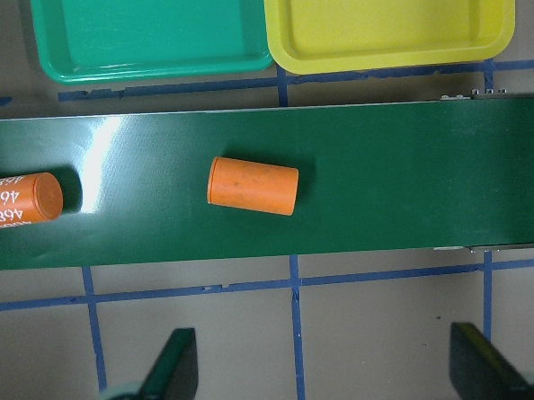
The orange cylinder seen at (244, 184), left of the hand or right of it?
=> left
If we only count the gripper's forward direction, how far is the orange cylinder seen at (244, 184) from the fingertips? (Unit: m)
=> 0.23
